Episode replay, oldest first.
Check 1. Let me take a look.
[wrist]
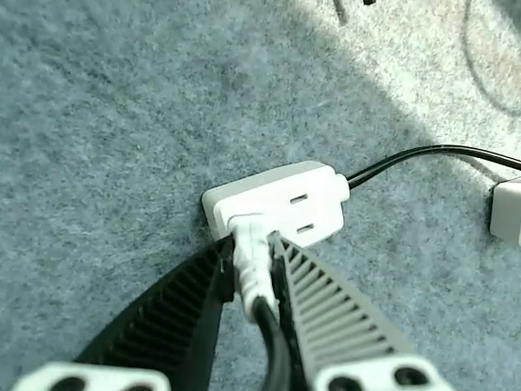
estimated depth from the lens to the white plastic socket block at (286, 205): 147 mm
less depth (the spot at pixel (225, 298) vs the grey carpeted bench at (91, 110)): The spot at pixel (225, 298)
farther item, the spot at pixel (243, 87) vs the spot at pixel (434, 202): The spot at pixel (434, 202)
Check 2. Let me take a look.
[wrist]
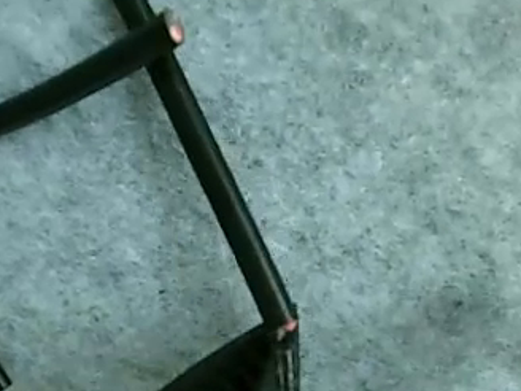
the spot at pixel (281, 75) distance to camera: 127 mm
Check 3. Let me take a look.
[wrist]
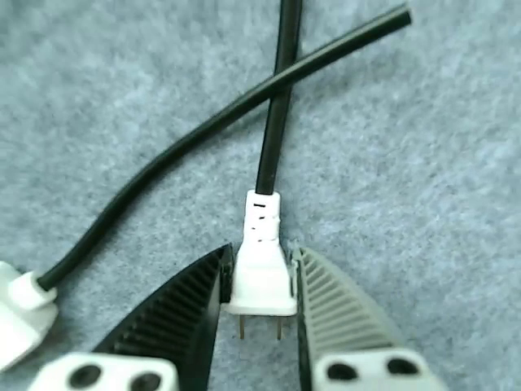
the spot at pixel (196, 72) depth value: 97 mm
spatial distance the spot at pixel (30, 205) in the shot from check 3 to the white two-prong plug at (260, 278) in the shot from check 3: 74 mm
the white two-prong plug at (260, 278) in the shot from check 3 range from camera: 114 mm
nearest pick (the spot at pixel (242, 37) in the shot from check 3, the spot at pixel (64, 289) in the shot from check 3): The spot at pixel (242, 37) in the shot from check 3
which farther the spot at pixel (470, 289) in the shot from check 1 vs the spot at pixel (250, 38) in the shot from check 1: The spot at pixel (470, 289) in the shot from check 1
